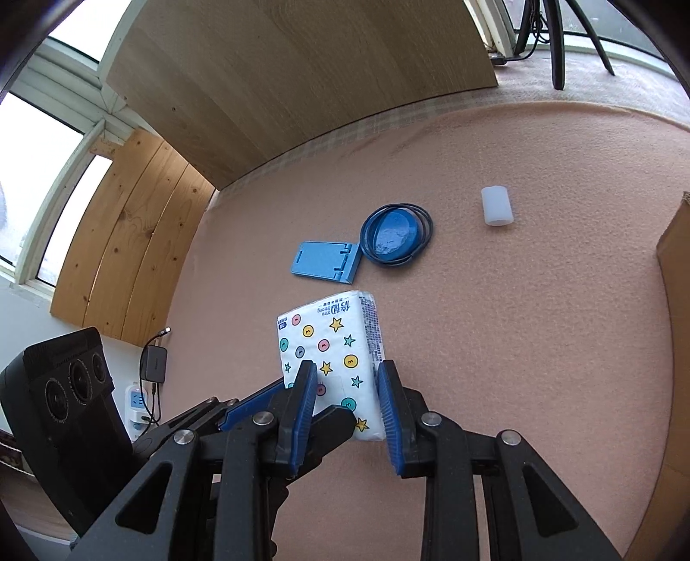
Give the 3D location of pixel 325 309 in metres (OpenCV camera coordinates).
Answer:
(-0.010, 0.005, 0.131)

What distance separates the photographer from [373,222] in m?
0.207

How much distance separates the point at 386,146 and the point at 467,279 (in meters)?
0.179

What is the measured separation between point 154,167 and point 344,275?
0.538m

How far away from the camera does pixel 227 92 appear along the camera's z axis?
11.10 inches

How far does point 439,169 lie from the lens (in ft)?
0.684

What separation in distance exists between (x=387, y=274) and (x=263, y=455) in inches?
6.50

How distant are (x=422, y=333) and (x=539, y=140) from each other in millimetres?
204

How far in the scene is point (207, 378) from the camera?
0.991 feet

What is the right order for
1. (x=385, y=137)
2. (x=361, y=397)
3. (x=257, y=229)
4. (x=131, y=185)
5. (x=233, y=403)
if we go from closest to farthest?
(x=361, y=397) < (x=233, y=403) < (x=385, y=137) < (x=257, y=229) < (x=131, y=185)

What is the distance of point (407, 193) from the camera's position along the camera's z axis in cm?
21.9

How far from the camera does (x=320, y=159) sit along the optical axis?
31.4 cm

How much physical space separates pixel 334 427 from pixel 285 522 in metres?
0.179

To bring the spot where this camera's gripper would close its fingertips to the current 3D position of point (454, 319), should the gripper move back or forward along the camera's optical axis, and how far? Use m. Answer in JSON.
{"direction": "forward", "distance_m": 0.037}

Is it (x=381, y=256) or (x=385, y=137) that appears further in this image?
(x=385, y=137)

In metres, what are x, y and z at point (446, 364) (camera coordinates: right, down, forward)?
(0.065, 0.042, 0.159)

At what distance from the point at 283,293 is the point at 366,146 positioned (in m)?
0.194

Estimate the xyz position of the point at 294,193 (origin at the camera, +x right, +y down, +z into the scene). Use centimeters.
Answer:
(-6.7, -13.7, 31.9)

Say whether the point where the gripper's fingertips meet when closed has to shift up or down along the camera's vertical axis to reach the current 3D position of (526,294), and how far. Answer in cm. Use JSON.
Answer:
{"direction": "up", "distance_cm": 4.0}

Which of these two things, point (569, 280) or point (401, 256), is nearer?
point (569, 280)

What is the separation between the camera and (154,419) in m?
0.362

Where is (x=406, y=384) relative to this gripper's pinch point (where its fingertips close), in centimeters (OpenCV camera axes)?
(3.9, 2.1, 4.1)

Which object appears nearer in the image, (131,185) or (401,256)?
(401,256)

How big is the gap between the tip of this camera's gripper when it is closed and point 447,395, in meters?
0.072

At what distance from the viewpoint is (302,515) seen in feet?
0.564

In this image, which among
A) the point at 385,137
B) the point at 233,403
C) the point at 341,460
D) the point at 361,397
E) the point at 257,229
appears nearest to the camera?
the point at 361,397

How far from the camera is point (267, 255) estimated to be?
304mm
